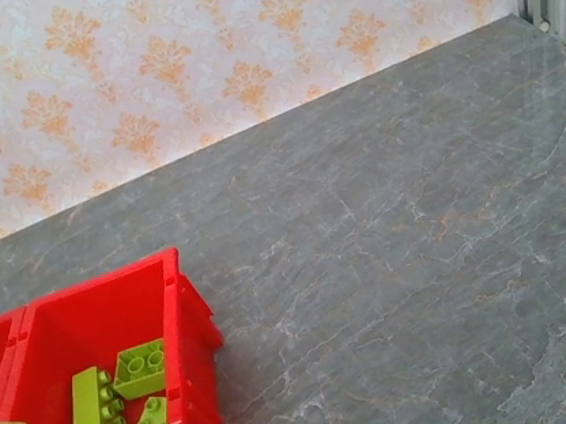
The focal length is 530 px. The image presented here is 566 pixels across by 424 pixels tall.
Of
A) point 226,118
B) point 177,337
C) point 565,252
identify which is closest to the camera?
point 177,337

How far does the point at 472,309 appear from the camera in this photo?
34.7 centimetres

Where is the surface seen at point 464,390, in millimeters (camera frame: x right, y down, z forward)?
(109, 107, 308)

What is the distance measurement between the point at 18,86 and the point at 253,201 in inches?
11.21

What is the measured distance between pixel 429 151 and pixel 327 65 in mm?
205

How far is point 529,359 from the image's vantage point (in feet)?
1.01

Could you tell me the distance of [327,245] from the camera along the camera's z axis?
44.0 cm

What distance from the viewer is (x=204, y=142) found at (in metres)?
0.66

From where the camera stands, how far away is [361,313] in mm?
376

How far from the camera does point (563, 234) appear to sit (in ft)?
1.20

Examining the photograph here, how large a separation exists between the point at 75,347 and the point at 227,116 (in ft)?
1.11

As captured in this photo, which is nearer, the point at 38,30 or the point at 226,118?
the point at 38,30

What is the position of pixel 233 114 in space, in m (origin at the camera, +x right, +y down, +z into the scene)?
(-0.058, -0.114, 0.641)

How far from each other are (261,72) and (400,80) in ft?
0.52

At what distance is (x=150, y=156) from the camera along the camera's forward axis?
65.0cm

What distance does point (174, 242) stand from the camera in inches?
20.29

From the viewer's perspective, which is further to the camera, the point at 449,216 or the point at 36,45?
the point at 36,45

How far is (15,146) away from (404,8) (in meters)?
0.47

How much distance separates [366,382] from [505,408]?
0.09 meters

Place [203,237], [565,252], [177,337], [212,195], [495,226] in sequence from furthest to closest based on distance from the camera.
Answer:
[212,195], [203,237], [495,226], [565,252], [177,337]

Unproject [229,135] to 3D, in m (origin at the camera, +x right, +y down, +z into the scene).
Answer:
(-0.064, -0.092, 0.655)

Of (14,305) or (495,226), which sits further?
(14,305)

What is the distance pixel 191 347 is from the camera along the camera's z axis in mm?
342
